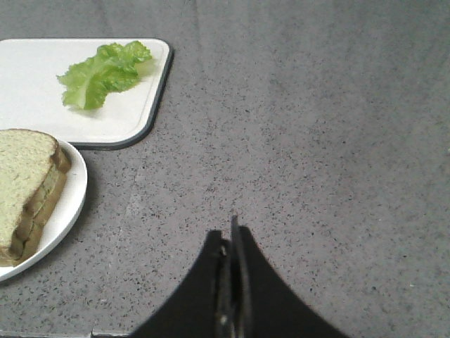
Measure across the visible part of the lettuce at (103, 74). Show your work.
Real span ≈ 13.9 cm
Edge pixels: (62, 100), (146, 47)
Span in the image = √((146 - 62)² + (100 - 47)²) = 99 px
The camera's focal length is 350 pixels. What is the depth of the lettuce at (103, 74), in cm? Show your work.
Distance from the camera = focal length × real span / span in the image = 350 × 13.9 / 99 = 49.1 cm
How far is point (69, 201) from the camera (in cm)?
35.7
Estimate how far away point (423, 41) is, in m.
0.543
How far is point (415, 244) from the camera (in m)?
0.319
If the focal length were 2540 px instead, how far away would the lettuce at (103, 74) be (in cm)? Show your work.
Distance from the camera = focal length × real span / span in the image = 2540 × 13.9 / 99 = 356.6 cm
